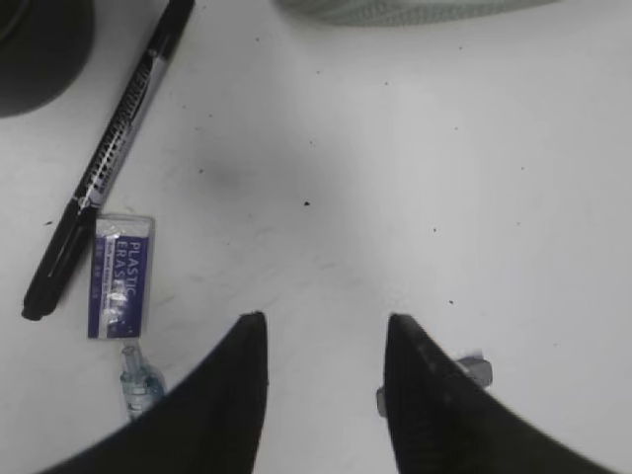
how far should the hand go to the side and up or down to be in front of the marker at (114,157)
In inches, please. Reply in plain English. To aim the arm at the marker at (114,157), jog it 3.3 inches to the left and 1.2 inches up.
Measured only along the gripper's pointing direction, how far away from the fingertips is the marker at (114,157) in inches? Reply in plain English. To be level with the marker at (114,157), the gripper must still advance 3.4 inches.
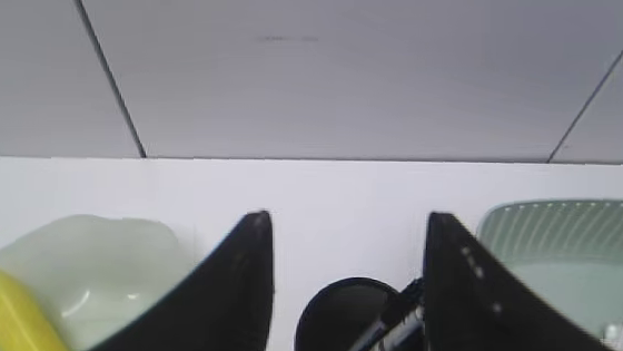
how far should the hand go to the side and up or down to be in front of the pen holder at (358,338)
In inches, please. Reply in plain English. To aim the arm at the pen holder at (358,338), jog it 0.4 inches to the right and 8.0 inches down.
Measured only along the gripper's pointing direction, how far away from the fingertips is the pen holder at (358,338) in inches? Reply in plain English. To be level with the pen holder at (358,338), the gripper must still advance 7.4 inches.
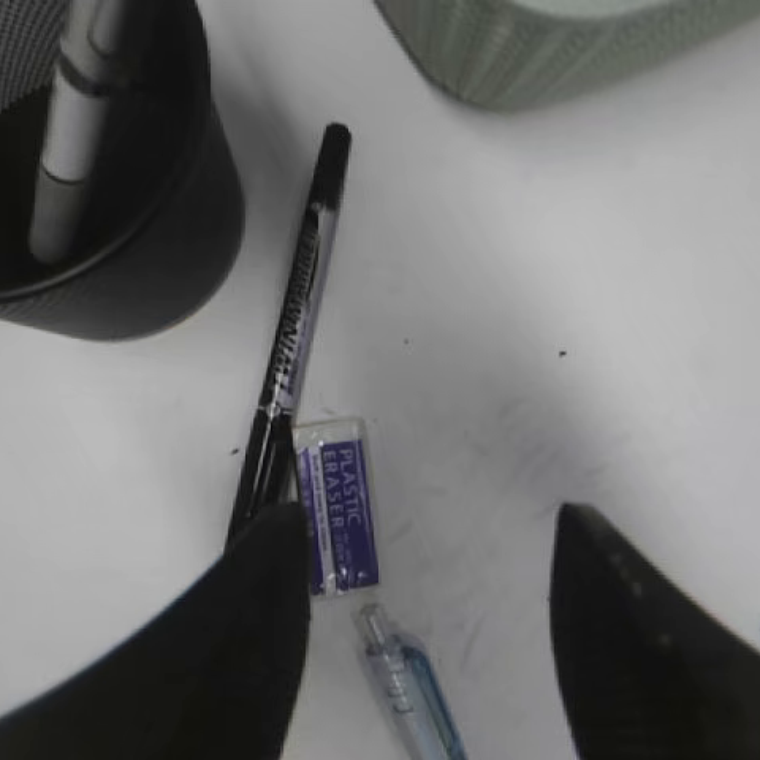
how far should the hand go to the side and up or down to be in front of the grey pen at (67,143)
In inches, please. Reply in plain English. To aim the arm at the grey pen at (67,143), jog it 3.0 inches to the left and 2.3 inches up.
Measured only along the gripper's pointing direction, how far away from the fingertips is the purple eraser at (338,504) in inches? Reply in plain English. To be level with the purple eraser at (338,504), the gripper must still advance 3.7 inches.
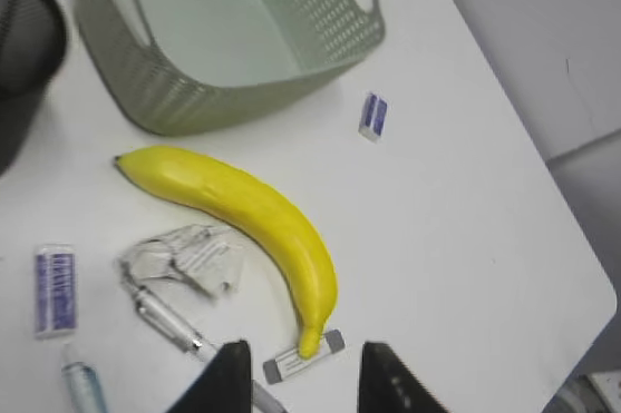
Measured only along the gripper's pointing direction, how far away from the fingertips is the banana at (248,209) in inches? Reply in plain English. To be level with the banana at (248,209), the gripper must still advance 10.0 inches.
